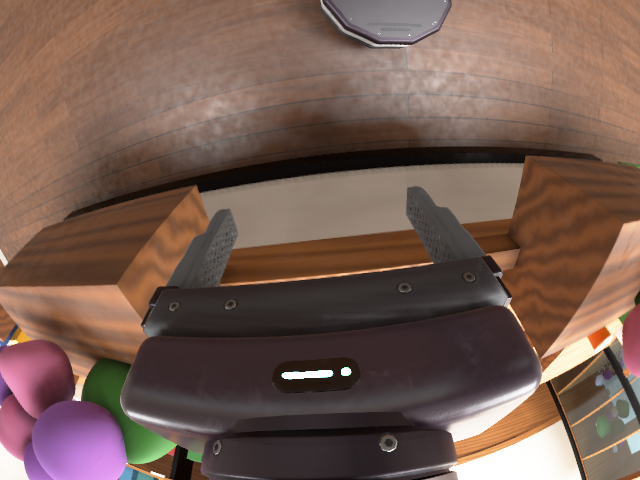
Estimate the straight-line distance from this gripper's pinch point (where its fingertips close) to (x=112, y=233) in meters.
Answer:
0.297

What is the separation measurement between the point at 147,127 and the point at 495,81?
6.198 feet

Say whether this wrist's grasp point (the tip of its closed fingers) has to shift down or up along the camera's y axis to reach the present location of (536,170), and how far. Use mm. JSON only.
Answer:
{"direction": "up", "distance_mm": 94}

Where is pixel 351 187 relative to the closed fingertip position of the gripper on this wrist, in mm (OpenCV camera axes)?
(128, -194, 885)

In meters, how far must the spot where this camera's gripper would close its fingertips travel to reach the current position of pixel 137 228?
0.251

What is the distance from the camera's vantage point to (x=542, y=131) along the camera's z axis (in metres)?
1.134

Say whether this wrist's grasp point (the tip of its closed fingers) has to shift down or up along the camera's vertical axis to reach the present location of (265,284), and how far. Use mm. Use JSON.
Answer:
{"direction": "down", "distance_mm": 32}

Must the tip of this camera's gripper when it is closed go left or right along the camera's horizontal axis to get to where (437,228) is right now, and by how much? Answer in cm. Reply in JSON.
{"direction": "right", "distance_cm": 5.5}

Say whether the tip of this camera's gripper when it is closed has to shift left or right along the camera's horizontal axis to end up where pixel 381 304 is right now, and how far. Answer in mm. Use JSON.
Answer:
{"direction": "right", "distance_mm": 17}

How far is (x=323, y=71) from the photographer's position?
1040mm

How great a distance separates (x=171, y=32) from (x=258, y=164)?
0.860m

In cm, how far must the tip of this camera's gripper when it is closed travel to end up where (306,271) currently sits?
26.6

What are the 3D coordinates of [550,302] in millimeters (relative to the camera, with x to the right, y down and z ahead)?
(373, 101, 304)

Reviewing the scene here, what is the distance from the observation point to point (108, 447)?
0.511 feet

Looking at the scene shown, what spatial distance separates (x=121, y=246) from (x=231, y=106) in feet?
3.643

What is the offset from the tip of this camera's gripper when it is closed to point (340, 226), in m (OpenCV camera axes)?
(0.064, -0.023, 0.653)

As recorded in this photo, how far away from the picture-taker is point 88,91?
3.091ft

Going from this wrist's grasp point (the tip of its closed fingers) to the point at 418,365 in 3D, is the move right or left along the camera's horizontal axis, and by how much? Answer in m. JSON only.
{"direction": "right", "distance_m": 0.022}

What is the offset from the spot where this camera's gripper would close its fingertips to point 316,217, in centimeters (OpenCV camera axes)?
(-1.1, -5.7, 71.7)

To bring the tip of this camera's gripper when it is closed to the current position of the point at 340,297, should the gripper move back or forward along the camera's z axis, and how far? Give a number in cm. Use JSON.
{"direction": "back", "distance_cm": 9.2}
